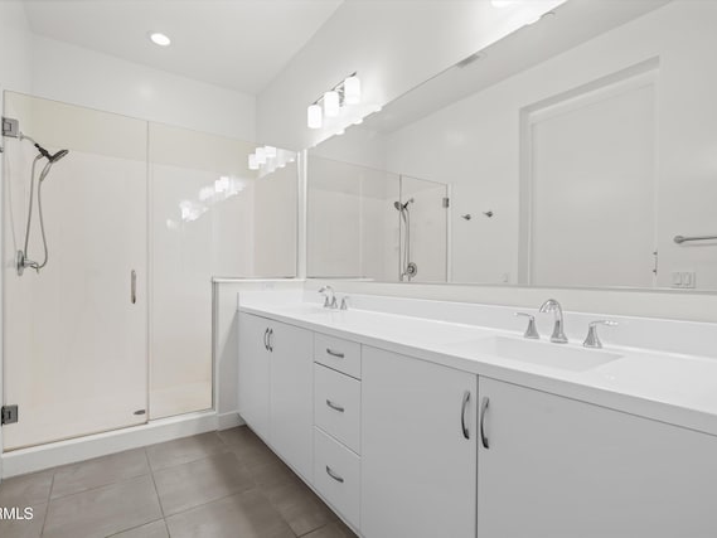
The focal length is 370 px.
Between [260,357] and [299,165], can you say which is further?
[299,165]

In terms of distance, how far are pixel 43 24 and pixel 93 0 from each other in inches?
19.7

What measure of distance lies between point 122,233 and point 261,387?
138 cm

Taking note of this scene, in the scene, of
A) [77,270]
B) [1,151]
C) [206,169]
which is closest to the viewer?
[1,151]

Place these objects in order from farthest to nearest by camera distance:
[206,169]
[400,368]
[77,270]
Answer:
[206,169]
[77,270]
[400,368]

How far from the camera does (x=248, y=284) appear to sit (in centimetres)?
254

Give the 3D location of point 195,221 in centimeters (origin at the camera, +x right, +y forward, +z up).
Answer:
(-120, 265, 35)

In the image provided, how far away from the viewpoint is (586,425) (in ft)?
2.35

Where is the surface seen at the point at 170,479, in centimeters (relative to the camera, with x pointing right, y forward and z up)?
(-93, 178, -104)

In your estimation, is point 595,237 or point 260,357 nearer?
point 595,237

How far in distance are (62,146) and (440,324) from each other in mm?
2535

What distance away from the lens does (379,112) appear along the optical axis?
2.06m

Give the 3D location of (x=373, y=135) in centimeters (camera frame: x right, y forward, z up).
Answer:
(8, 212, 77)

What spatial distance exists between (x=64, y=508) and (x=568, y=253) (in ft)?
7.46

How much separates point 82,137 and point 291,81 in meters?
1.55

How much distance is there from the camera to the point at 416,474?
1050 millimetres

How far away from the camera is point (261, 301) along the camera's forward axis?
2.53m

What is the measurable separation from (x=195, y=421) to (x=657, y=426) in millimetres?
2396

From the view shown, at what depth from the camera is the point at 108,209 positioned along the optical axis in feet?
7.72

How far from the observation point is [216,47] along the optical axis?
9.08 feet

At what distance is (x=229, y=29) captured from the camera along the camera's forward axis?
8.49ft

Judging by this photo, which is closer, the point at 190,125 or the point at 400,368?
the point at 400,368

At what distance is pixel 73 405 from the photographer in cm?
223
